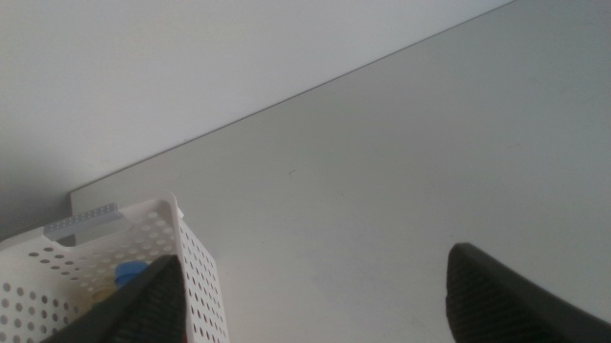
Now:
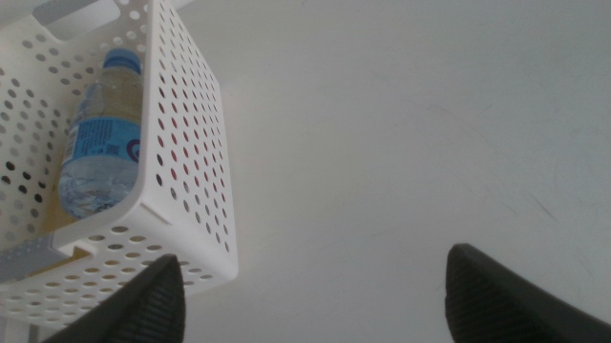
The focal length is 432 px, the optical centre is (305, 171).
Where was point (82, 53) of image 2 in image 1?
[87, 254]
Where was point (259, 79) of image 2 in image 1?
[255, 261]
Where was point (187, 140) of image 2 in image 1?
out of view
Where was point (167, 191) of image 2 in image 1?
out of view
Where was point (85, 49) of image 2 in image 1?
[92, 252]
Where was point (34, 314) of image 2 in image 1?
out of view
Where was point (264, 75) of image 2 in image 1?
[260, 257]
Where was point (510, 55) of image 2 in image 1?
hidden
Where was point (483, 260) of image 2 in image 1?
on the gripper
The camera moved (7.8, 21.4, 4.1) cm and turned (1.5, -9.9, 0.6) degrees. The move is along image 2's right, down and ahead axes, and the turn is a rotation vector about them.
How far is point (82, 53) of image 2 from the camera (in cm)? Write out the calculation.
Same point in image 1: (87, 254)
Lens distortion: small
With the camera's turn undone = (87, 254) rotated by (-1.5, 9.9, -0.6) degrees = (174, 262)
Shift in y = 262 - 53 = 209 px
Pixels from centre = 262 - 171 = 91 px
Depth = (focal length × move down - pixels from centre × move ahead) / shift = (432 × 21.4 - 91 × 4.1) / 209 = (9244.8 - 373.1) / 209 = 8871.7 / 209 = 42.4 cm
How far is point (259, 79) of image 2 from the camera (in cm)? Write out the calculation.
Same point in image 1: (255, 261)
Lens distortion: small
With the camera's turn undone = (255, 261) rotated by (-1.5, 9.9, -0.6) degrees = (331, 273)
Shift in y = 273 - 79 = 194 px
Pixels from centre = 273 - 171 = 102 px
Depth = (focal length × move down - pixels from centre × move ahead) / shift = (432 × 21.4 - 102 × 4.1) / 194 = (9244.8 - 418.2) / 194 = 8826.6 / 194 = 45.5 cm
